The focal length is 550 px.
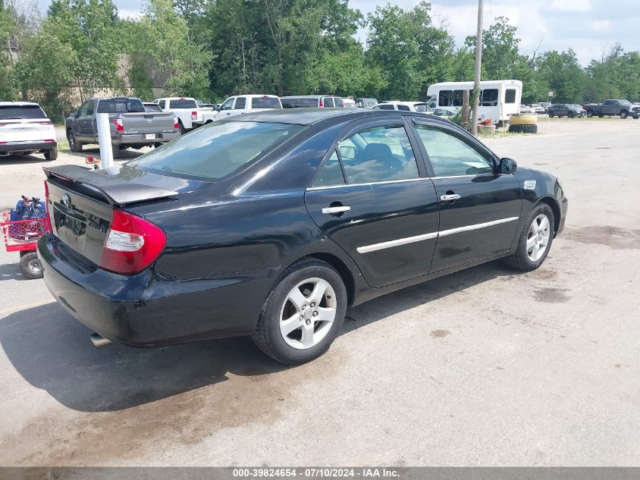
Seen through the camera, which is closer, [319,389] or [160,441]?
[160,441]

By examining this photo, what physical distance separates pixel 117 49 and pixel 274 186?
3903 centimetres

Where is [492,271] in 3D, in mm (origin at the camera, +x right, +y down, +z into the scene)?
(1818, 336, 5829)

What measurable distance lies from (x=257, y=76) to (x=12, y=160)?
105 feet

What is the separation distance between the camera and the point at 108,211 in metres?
3.16

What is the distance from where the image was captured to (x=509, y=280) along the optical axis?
18.2ft

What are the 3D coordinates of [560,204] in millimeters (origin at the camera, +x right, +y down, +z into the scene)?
(2561, -380, 5904)

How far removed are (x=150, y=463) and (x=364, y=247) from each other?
77.8 inches

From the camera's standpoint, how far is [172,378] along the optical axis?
142 inches

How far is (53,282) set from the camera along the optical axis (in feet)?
12.0

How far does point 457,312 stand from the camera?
4.74m

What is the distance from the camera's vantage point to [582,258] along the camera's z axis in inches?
252

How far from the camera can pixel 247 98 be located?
23748mm

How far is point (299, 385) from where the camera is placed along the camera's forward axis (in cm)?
352

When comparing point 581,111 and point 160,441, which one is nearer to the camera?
point 160,441

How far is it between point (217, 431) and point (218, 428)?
1.3 inches

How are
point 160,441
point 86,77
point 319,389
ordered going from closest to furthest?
point 160,441 < point 319,389 < point 86,77

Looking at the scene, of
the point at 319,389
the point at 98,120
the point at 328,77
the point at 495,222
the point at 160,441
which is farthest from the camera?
the point at 328,77

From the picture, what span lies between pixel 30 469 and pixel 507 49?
69844 millimetres

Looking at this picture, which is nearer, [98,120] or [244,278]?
[244,278]

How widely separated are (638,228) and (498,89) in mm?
30668

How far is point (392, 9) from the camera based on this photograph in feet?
170

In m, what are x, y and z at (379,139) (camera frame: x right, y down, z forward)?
(0.46, -0.79, 4.31)
